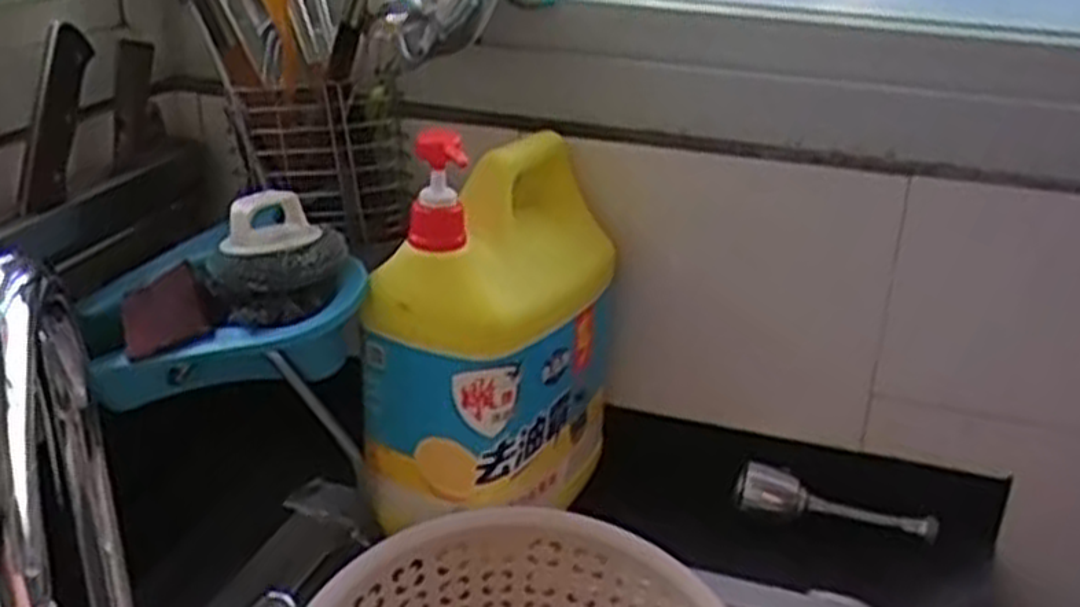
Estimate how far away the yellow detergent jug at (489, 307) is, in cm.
76.4
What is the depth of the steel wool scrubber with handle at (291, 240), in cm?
68.9
